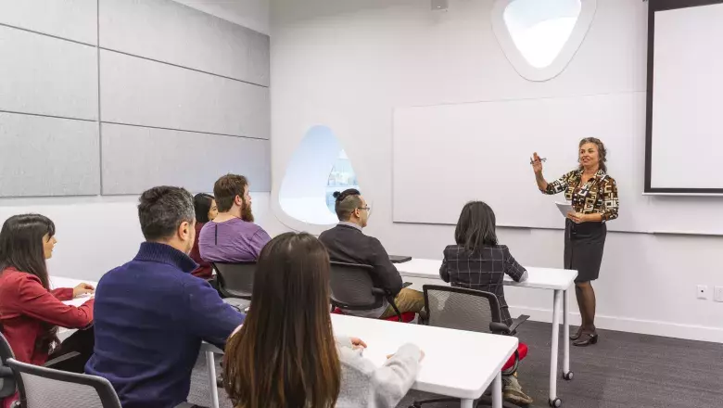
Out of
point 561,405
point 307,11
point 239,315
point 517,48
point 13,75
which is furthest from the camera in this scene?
point 307,11

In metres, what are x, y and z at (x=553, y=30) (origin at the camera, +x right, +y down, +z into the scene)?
(1.70, -1.54, 4.80)

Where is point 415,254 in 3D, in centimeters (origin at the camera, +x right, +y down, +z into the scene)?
(53, 49, 530)

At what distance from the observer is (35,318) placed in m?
2.04

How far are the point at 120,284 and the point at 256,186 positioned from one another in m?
4.45

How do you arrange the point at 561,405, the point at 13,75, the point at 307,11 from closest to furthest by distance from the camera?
the point at 561,405 → the point at 13,75 → the point at 307,11

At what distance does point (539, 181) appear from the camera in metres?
4.27

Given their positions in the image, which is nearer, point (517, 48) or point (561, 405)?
point (561, 405)

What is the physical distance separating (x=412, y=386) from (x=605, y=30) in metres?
3.94

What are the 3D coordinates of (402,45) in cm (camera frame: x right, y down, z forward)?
(40, -155, 534)

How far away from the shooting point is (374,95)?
18.1 ft

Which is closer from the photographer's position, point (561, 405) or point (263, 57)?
point (561, 405)

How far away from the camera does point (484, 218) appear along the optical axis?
8.81 ft

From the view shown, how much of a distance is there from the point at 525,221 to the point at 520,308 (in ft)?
2.58

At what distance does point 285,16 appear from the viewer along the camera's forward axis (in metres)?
6.00

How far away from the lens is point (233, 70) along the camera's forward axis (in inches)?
220

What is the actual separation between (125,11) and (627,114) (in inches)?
164

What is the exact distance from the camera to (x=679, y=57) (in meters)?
4.04

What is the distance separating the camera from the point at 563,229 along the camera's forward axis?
15.1 feet

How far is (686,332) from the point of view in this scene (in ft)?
13.8

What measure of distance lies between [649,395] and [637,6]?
2.93 m

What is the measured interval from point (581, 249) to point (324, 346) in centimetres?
329

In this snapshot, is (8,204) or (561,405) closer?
(561,405)
